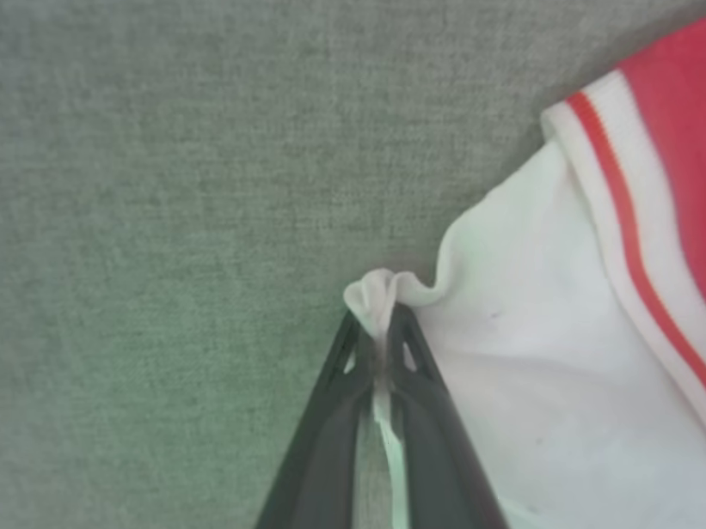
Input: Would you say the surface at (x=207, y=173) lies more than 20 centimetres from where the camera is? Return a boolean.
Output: False
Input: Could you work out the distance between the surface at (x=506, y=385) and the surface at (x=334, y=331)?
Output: 4.1 centimetres.
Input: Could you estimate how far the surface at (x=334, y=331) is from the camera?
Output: 9.8 centimetres.
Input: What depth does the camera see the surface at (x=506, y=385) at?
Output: 9.4 centimetres.
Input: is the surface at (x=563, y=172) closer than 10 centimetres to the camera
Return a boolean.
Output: True
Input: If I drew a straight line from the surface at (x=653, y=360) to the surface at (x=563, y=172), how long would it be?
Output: 5.4 centimetres.
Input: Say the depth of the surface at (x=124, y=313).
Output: 9.4 centimetres.
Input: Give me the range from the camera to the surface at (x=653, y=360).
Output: 9.6 centimetres.
